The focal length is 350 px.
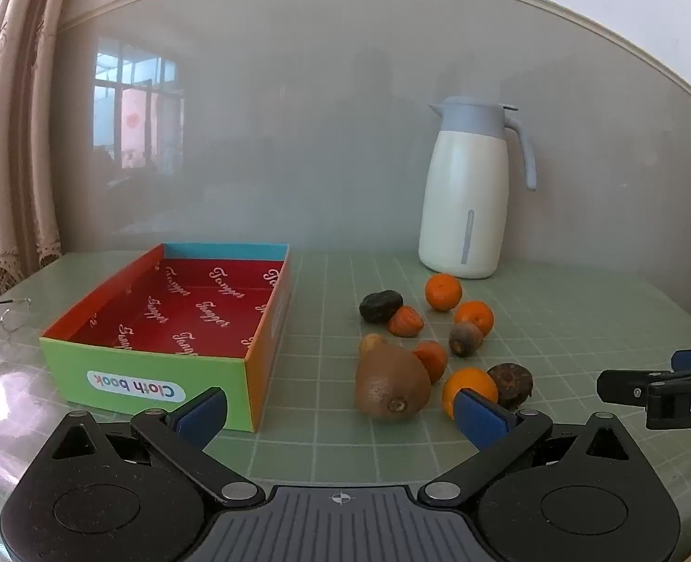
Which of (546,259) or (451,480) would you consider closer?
(451,480)

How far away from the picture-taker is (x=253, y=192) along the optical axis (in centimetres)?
57.6

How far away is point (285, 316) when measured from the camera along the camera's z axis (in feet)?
1.198

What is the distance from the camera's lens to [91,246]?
59.4 centimetres

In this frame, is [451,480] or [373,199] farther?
[373,199]

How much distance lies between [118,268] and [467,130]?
569 mm

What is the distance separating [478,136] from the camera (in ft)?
1.425

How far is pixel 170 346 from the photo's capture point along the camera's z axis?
0.287 meters

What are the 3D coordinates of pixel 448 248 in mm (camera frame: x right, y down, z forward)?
(148, -48, 485)

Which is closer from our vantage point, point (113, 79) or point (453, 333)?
point (453, 333)

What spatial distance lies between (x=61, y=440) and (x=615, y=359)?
0.450 metres

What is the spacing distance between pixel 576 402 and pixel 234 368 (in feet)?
0.894

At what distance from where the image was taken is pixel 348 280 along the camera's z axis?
0.467 metres

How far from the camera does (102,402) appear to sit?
193 mm

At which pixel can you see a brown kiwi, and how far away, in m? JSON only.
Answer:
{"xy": [389, 381], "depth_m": 0.209}

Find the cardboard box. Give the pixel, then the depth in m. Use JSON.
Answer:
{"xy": [156, 386], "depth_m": 0.186}

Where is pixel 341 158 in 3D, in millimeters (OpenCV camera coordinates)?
(-6, -206, 561)

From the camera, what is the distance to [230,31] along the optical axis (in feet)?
1.553

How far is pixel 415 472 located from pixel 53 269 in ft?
2.138
